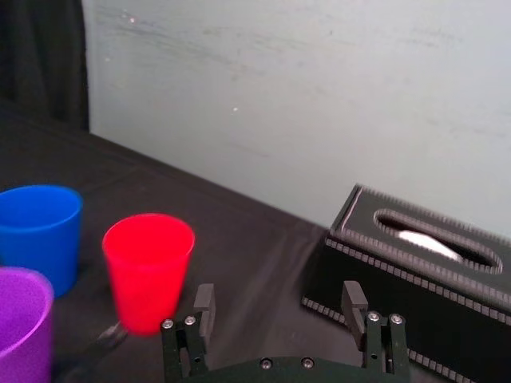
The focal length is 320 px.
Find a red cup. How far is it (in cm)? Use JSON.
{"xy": [147, 269], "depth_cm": 20.6}
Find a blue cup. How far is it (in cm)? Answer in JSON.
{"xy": [37, 235], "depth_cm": 22.0}
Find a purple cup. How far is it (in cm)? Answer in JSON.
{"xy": [20, 327], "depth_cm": 20.3}
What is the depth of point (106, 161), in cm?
49.6
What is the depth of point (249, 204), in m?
0.470
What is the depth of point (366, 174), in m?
0.701
